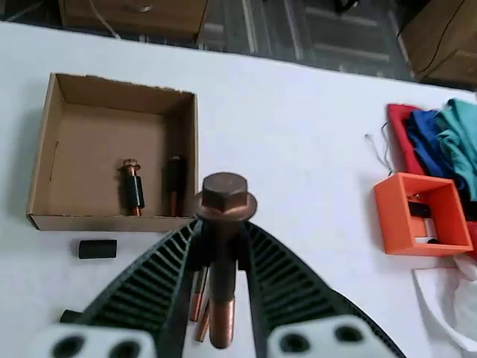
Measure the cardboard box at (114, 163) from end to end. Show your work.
Real size ~ 17.3 cm
Endpoints: (108, 230), (123, 83)
Size in pixels = sqrt((123 - 108)**2 + (230 - 83)**2) = 148 px
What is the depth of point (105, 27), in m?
1.365
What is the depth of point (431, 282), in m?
0.469
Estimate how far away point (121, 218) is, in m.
0.340
